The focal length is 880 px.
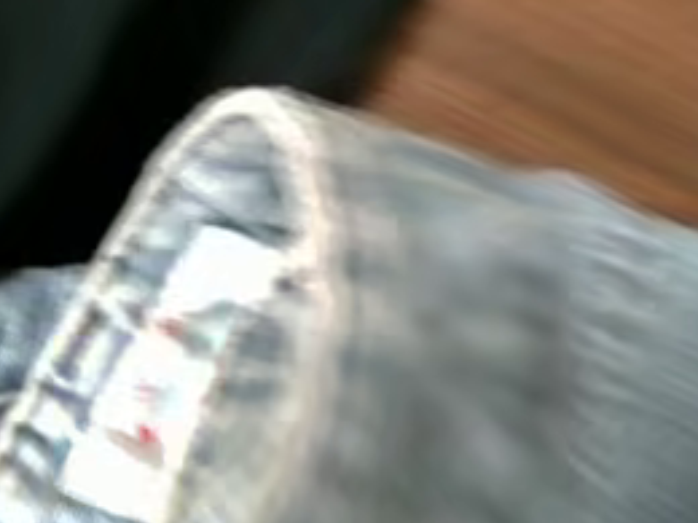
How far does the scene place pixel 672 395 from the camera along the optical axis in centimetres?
17.0

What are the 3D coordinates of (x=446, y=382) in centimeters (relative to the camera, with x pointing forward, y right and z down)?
(15.2, 1.7, 2.1)

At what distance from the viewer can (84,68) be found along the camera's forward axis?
0.140 metres

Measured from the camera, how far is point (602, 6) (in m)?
0.188

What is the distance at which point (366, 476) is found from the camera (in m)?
0.144

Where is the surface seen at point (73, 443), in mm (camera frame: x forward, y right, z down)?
(138, -42, 28)

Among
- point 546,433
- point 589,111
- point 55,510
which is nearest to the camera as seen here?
point 55,510

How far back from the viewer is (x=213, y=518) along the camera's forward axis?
136mm

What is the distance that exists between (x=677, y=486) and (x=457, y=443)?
0.050m

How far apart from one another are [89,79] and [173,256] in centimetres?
3.1

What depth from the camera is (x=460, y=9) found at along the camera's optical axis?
18.6cm

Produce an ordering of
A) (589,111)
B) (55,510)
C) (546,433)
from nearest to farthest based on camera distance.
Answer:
1. (55,510)
2. (546,433)
3. (589,111)

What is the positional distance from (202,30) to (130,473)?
7.9 centimetres

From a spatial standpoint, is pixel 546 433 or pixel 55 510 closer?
pixel 55 510

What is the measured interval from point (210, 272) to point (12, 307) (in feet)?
0.102

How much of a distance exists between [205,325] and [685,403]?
96mm

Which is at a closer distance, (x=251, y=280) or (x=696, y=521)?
(x=251, y=280)

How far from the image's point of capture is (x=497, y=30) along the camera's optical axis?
0.187 metres

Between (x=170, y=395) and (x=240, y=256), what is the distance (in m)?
0.025

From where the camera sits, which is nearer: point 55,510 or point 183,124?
point 55,510

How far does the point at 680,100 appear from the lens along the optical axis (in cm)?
18.8

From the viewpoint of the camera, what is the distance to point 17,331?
14.0 centimetres

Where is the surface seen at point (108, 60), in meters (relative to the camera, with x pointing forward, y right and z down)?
(0.142, -0.039, -0.033)
